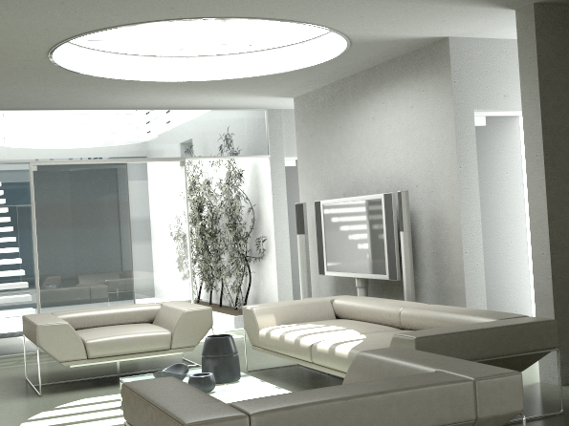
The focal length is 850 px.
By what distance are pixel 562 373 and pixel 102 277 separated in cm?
549

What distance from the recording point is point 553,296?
594 centimetres

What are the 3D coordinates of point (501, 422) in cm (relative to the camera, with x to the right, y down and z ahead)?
(91, 88, 354)

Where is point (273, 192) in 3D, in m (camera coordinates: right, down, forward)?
(-0.14, -0.26, 10.57)

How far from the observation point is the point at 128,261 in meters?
9.79

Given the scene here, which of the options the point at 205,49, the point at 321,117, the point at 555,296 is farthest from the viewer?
the point at 321,117

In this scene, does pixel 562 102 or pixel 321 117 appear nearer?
pixel 562 102

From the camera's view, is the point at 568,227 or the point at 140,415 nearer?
the point at 140,415

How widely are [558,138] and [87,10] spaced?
335cm

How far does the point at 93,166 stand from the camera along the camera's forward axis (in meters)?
9.67

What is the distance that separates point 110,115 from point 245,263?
2639 mm

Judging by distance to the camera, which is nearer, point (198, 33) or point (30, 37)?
point (30, 37)

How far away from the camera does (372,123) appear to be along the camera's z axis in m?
8.15

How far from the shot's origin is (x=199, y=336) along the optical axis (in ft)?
23.8

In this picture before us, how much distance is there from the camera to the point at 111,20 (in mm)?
5746

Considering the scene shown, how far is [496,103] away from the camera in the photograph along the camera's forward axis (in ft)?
23.2

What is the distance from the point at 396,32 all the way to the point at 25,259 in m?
5.00

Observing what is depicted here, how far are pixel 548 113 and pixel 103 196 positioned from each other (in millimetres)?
5438

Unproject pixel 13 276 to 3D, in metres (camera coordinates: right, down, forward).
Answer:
(-2.97, 0.70, 9.32)

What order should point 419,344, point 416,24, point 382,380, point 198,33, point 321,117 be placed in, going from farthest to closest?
1. point 321,117
2. point 198,33
3. point 416,24
4. point 419,344
5. point 382,380

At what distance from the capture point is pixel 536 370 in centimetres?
656

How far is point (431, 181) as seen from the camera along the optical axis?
7.27 meters

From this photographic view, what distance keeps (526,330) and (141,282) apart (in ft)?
18.8
